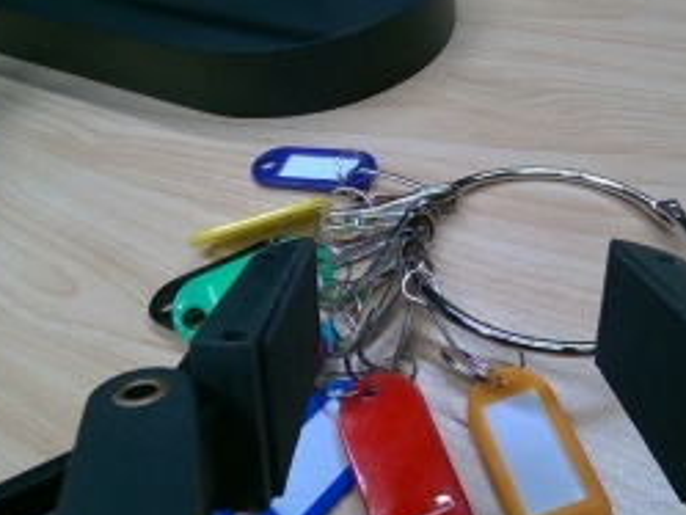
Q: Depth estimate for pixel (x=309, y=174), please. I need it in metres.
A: I'd estimate 0.214 metres.
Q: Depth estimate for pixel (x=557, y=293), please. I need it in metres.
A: I'd estimate 0.167 metres.
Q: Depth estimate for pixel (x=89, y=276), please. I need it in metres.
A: I'd estimate 0.204 metres.
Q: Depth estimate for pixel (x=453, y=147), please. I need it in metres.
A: I'd estimate 0.219 metres.
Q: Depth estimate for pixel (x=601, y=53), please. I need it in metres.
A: I'd estimate 0.246 metres.
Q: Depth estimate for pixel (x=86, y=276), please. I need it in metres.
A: I'd estimate 0.204 metres.
